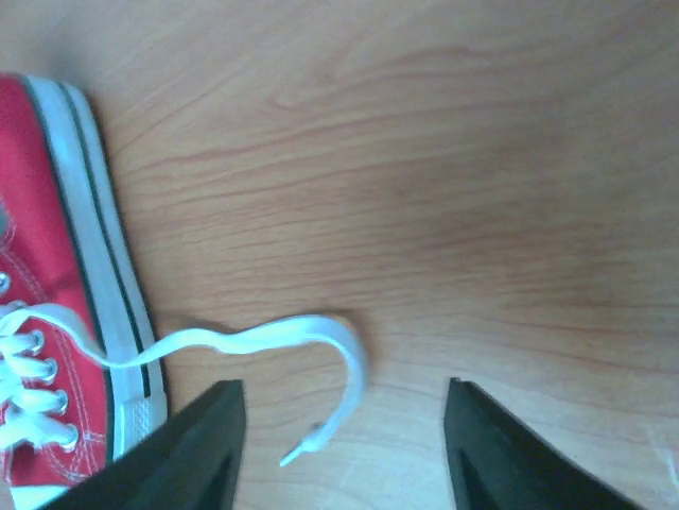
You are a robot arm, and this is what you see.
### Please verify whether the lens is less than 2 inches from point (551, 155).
No.

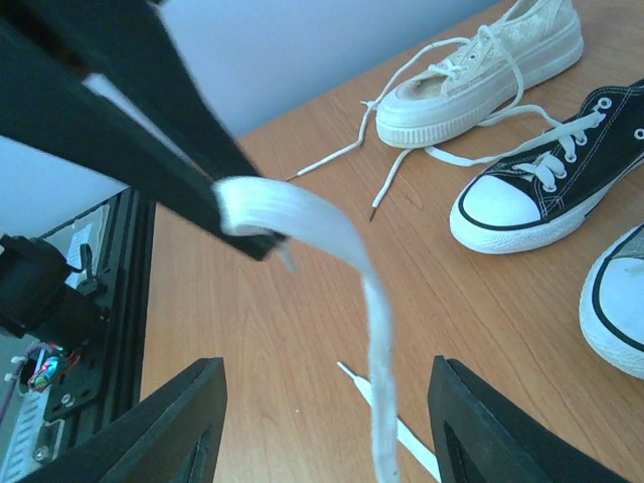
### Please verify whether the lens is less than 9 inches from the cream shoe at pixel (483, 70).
No.

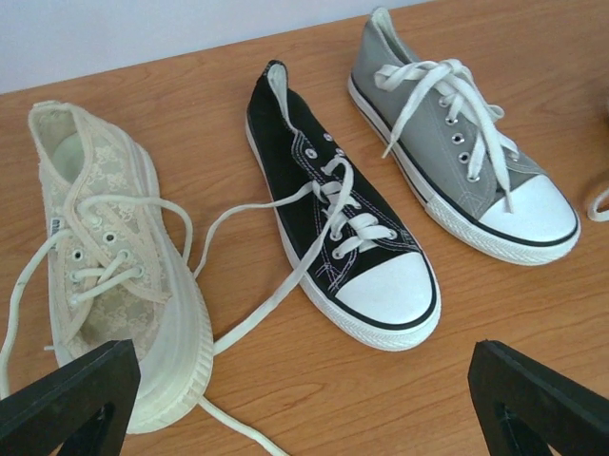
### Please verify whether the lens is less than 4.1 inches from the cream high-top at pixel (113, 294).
No.

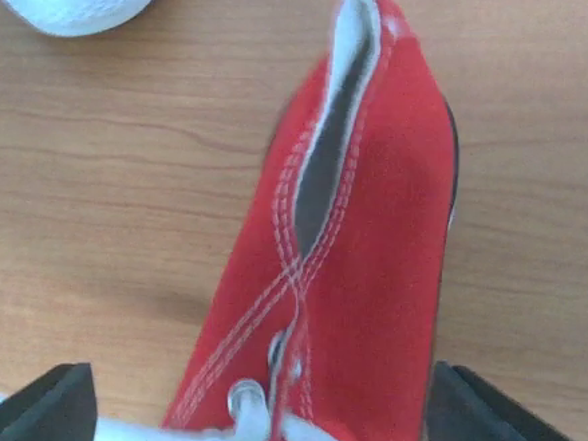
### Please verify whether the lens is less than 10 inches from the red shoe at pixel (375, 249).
Yes.

